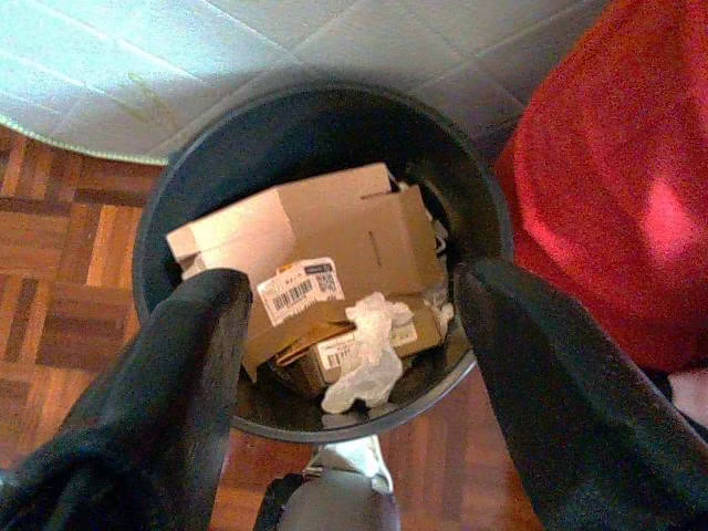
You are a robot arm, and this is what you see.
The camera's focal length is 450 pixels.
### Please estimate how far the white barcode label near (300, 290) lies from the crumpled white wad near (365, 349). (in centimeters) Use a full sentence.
The white barcode label near (300, 290) and the crumpled white wad near (365, 349) are 8.9 cm apart.

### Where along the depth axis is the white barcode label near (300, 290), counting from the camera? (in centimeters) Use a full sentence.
Looking through the camera, the white barcode label near (300, 290) is about 44.1 cm away.

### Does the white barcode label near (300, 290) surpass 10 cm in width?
no

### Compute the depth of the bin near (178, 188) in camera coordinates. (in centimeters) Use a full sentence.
Measured from the camera, the bin near (178, 188) is 40.3 cm away.

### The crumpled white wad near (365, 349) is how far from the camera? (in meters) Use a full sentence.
The distance between the lens and the crumpled white wad near (365, 349) is 0.406 m.

